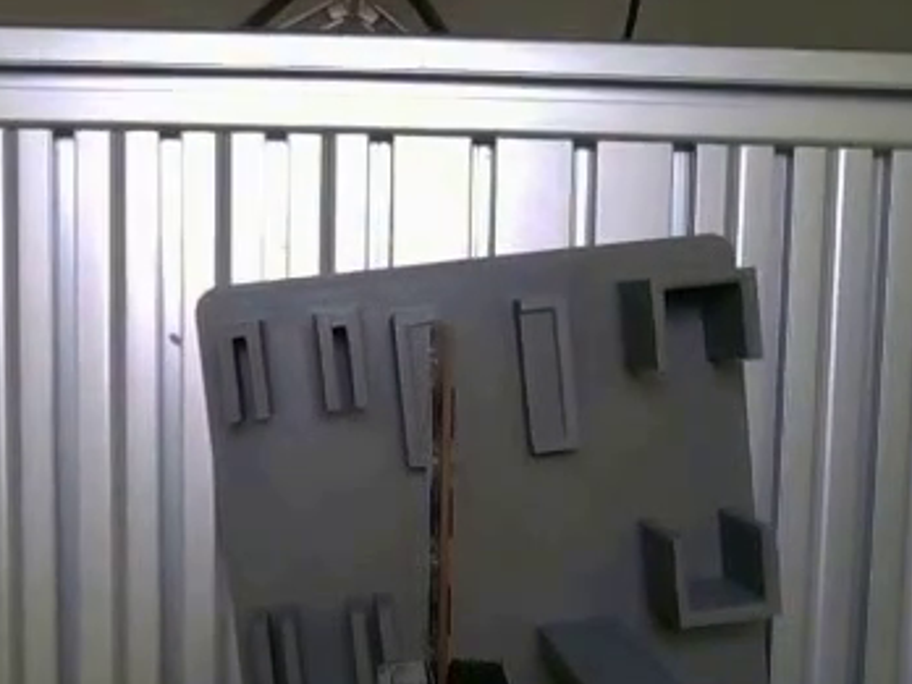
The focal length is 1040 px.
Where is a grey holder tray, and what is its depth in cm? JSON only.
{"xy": [619, 567], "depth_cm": 40.2}
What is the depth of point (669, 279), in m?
0.36
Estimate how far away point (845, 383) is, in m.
0.41
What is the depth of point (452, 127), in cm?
39.3
